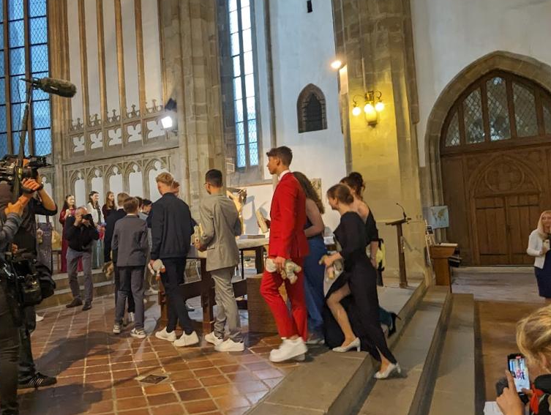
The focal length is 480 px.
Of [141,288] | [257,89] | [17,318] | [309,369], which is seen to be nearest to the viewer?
[17,318]

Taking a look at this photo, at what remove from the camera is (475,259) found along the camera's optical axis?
12907 mm

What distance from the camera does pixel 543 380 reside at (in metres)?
1.50

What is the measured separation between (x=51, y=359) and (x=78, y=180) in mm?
10257

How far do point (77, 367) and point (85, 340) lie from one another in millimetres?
1002

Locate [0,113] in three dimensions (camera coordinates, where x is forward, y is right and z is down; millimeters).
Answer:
(15149, -9525, -3256)

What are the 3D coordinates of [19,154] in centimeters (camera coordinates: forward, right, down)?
(271, -158, -33)

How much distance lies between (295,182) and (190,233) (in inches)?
56.2

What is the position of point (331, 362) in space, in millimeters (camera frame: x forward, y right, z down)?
(3515, 373, 1110)

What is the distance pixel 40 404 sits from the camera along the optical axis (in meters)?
3.01

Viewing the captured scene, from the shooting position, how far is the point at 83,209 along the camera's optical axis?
244 inches

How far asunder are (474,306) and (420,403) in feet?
14.8

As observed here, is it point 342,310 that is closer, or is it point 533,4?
point 342,310

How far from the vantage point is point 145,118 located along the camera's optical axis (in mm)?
12514

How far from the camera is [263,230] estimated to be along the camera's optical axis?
1144cm

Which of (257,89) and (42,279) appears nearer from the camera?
(42,279)

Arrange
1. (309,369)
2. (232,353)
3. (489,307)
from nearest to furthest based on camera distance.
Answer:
1. (309,369)
2. (232,353)
3. (489,307)

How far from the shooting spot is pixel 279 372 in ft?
11.9

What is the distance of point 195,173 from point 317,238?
7174 millimetres

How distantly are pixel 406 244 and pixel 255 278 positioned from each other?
419 centimetres

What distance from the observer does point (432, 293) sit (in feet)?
25.7

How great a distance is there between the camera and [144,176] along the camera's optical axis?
40.5 feet

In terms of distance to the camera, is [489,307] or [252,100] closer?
[489,307]
